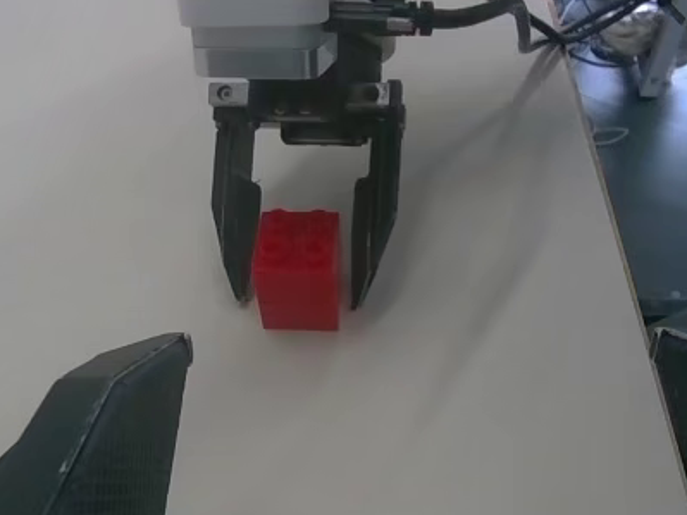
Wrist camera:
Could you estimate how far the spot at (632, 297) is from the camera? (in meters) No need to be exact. Approx. 0.32 meters.
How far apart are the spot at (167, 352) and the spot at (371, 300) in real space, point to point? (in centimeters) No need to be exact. Approx. 22 centimeters.
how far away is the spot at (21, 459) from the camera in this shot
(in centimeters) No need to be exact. Approx. 6 centimeters.
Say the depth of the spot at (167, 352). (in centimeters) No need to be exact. Approx. 9 centimeters.
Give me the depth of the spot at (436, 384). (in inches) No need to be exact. Approx. 11 inches.
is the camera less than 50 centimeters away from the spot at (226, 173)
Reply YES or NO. YES.
